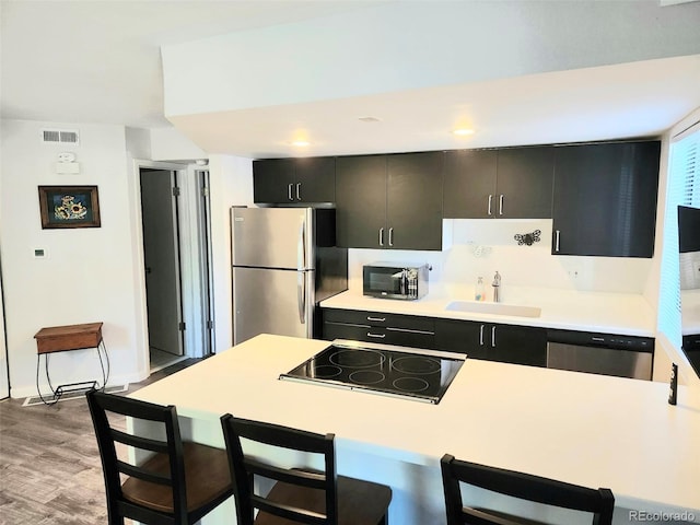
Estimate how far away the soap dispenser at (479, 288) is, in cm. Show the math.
Edges: (480, 276), (479, 301)
Physical span ≈ 21.1 cm
Span in pixels = √((480 − 479)² + (301 − 276)²) = 25 px
Focal length ≈ 470 px
Depth = focal length × physical span ÷ span in pixels = 470 × 21.1 ÷ 25 = 396.7 cm
